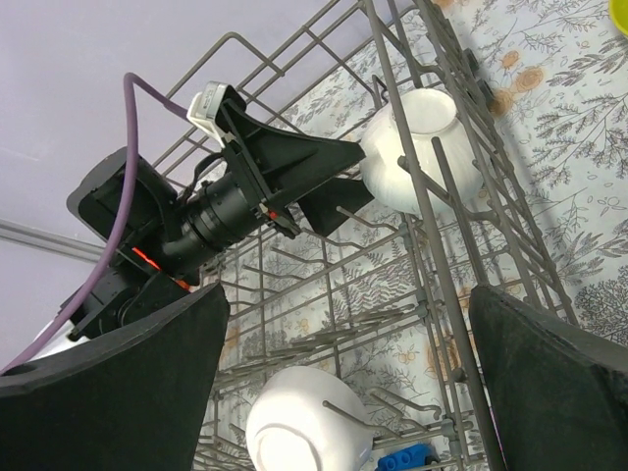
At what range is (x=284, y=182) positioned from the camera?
33.4cm

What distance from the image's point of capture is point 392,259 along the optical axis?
466 millimetres

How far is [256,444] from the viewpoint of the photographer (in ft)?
1.129

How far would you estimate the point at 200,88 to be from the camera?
679 millimetres

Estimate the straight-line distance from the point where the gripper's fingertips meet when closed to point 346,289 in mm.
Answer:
351

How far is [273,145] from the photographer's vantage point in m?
0.342

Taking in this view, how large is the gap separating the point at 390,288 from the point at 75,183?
0.668 meters

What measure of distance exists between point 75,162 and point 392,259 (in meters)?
0.619

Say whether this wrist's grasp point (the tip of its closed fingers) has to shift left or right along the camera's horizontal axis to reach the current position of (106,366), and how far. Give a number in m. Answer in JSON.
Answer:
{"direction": "left", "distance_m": 0.051}

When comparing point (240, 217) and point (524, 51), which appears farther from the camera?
point (524, 51)

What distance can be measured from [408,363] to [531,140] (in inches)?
9.76

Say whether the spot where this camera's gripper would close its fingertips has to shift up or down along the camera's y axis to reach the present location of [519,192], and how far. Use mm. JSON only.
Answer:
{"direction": "up", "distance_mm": 59}

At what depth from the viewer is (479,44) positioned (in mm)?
478

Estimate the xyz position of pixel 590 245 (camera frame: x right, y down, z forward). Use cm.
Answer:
(22.7, 0.8, 32.9)

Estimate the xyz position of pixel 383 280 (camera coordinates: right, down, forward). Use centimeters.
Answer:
(7.7, 4.9, 46.3)

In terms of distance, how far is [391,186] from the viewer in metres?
0.344

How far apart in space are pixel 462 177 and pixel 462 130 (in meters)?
0.035

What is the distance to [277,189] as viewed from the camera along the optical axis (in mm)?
331

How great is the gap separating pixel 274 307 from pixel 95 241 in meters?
0.622

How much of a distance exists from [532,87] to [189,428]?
439 mm

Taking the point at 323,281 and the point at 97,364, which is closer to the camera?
the point at 97,364

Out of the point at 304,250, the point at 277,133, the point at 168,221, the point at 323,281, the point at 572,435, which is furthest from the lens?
the point at 304,250

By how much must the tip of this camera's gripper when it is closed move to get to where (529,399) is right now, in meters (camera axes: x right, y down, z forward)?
(0.039, 0.019, -0.053)

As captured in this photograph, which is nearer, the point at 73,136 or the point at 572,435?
the point at 572,435

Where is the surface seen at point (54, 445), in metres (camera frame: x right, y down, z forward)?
(-0.039, 0.032, 0.067)

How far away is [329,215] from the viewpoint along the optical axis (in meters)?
0.415

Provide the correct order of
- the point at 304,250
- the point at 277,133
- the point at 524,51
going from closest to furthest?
the point at 277,133
the point at 524,51
the point at 304,250
